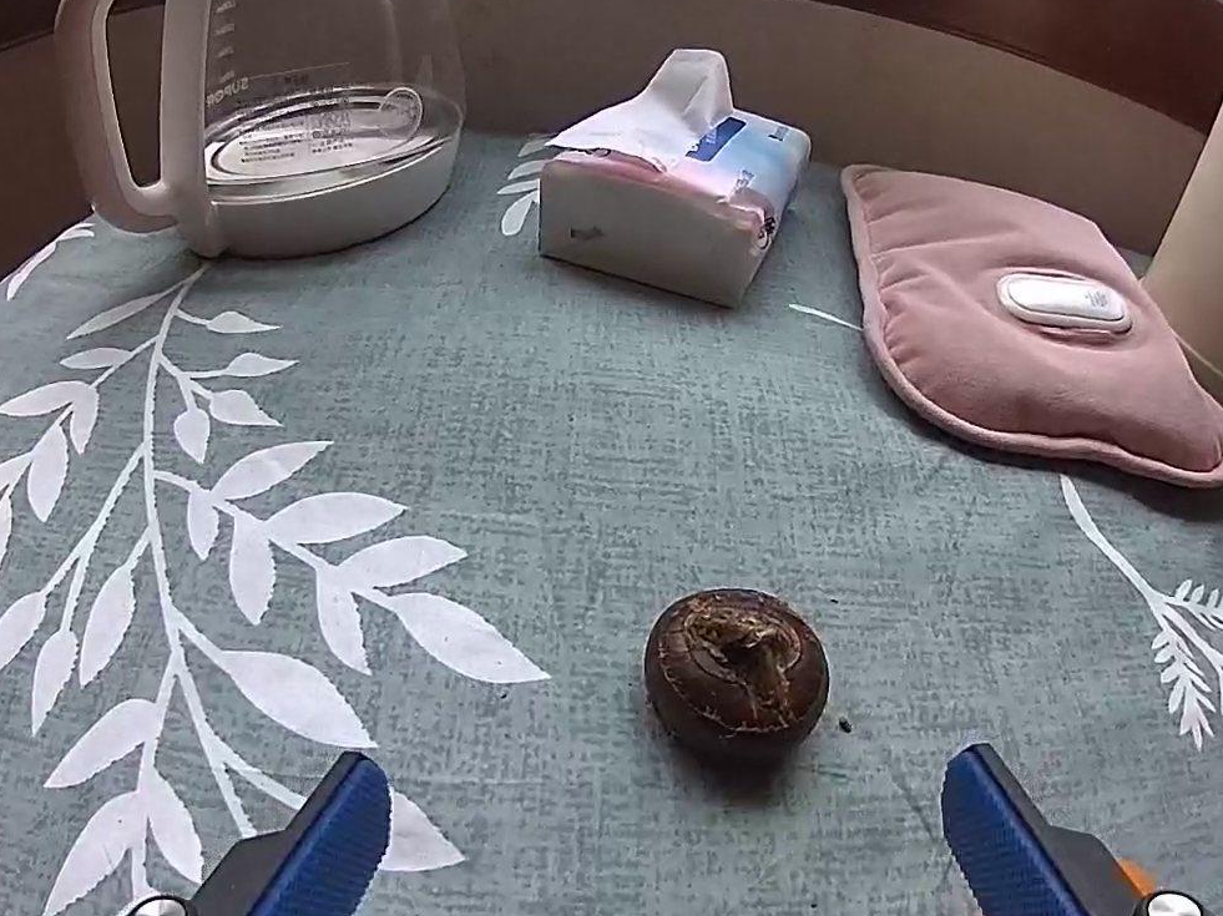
Suppose both were swapped for identical balls at the same spots. Which ball would appear larger, the dark brown round fruit @ (732, 666) or the tissue pack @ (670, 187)? the dark brown round fruit
If the arm's fingers were set just wide enough for the dark brown round fruit @ (732, 666), would they be too narrow for the tissue pack? yes
If the two objects were actually the same size, which would look smaller in the image, the tissue pack or the dark brown round fruit @ (732, 666)? the tissue pack
For a close-range photo scan at the same distance, which of the tissue pack or the dark brown round fruit @ (732, 666) would take fewer shots to cover completely? the dark brown round fruit
